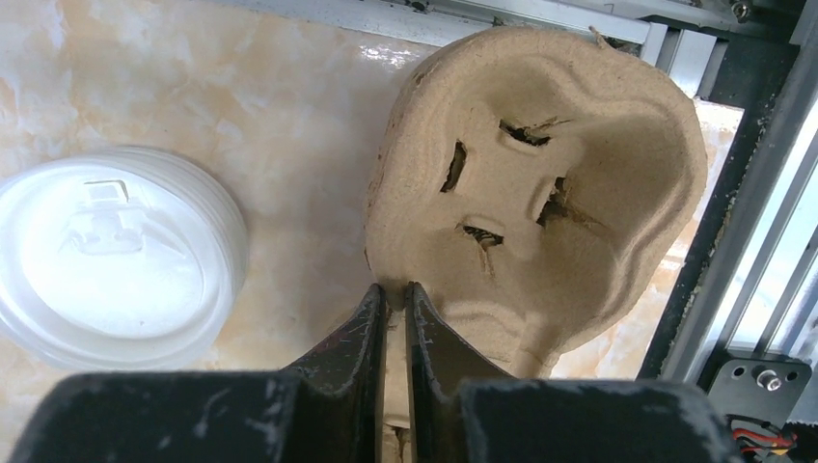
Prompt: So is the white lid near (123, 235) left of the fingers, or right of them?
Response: Left

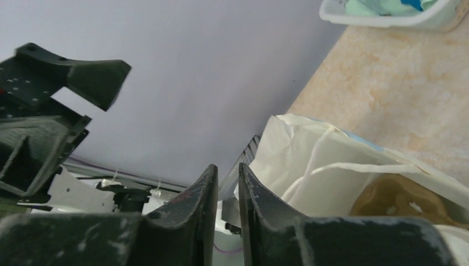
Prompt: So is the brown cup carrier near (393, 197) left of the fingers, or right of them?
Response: Right

